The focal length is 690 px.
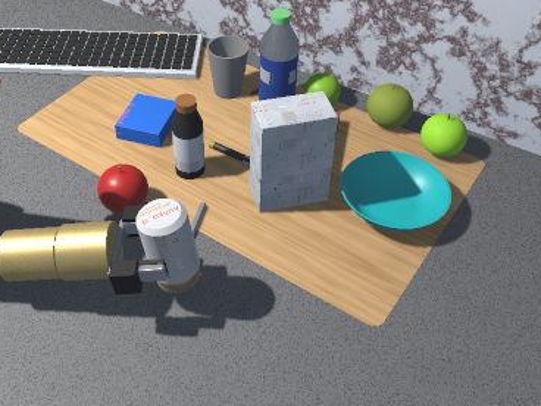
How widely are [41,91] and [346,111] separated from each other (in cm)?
53.2

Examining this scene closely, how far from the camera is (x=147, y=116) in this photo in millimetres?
1100

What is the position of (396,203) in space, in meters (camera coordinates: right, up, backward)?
(0.182, 0.001, -1.020)

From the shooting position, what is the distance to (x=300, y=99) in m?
0.932

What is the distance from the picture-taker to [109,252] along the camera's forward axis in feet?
2.692

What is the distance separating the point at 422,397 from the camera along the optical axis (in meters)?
0.816

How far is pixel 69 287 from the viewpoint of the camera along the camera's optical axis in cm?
90.0

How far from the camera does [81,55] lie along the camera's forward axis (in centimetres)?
123.9

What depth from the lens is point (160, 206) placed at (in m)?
0.806

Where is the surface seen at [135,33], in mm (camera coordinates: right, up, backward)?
(-258, 326, -1290)

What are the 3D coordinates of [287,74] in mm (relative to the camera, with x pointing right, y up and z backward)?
(27, 209, -1109)

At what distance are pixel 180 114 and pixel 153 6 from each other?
2.988 feet

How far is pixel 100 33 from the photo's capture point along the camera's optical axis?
1287 millimetres

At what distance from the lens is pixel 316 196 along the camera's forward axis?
1.012 meters
